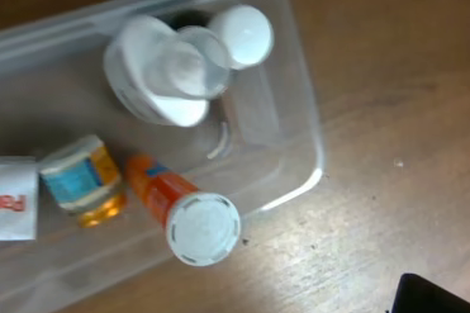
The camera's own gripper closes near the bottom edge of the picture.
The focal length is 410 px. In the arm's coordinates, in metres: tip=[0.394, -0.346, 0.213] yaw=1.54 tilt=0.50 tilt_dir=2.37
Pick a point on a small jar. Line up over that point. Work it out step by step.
Small jar: at (80, 175)
Going straight down, the gripper lands at: (99, 179)
Gap right in the picture ≈ -0.012 m
Gap up in the picture ≈ 0.004 m
Picture right, in the arm's axes = (cos(yaw), sin(yaw)) = (cos(1.54), sin(1.54)) = (0.031, 1.000)
Picture up, in the arm's axes = (-sin(yaw), cos(yaw)) = (-1.000, 0.031)
Move = gap right × picture right + gap up × picture up = -0.012 × (0.031, 1.000) + 0.004 × (-1.000, 0.031) = (-0.004, -0.012) m
New position = tip + move = (0.394, -0.346) + (-0.004, -0.012) = (0.390, -0.358) m
Length of the move = √((-0.004)² + (-0.012)²) = 0.013 m
Already lined up (within 0.02 m)? 0.013 < 0.02, so yes
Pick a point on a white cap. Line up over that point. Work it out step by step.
White cap: at (204, 216)
Going straight down, the gripper lands at: (99, 179)
Gap right in the picture ≈ 0.034 m
Gap up in the picture ≈ -0.003 m
Picture right, in the arm's axes = (cos(yaw), sin(yaw)) = (cos(1.54), sin(1.54)) = (0.031, 1.000)
Picture up, in the arm's axes = (-sin(yaw), cos(yaw)) = (-1.000, 0.031)
Move = gap right × picture right + gap up × picture up = 0.034 × (0.031, 1.000) + (-0.003) × (-1.000, 0.031) = (0.004, 0.034) m
New position = tip + move = (0.394, -0.346) + (0.004, 0.034) = (0.398, -0.312) m
Length of the move = √(0.004² + 0.034²) = 0.034 m
Already lined up (within 0.02 m)? 0.034 ≥ 0.02, so no
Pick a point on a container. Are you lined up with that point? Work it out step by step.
Container: at (4, 94)
Going straight down, the gripper lands at: (99, 179)
Gap right in the picture ≈ -0.058 m
Gap up in the picture ≈ 0.054 m
Picture right, in the arm's axes = (cos(yaw), sin(yaw)) = (cos(1.54), sin(1.54)) = (0.031, 1.000)
Picture up, in the arm's axes = (-sin(yaw), cos(yaw)) = (-1.000, 0.031)
Move = gap right × picture right + gap up × picture up = -0.058 × (0.031, 1.000) + 0.054 × (-1.000, 0.031) = (-0.056, -0.056) m
New position = tip + move = (0.394, -0.346) + (-0.056, -0.056) = (0.338, -0.402) m
Length of the move = √((-0.056)² + (-0.056)²) = 0.079 m
Lined up (within 0.02 m)? 0.079 ≥ 0.02, so no
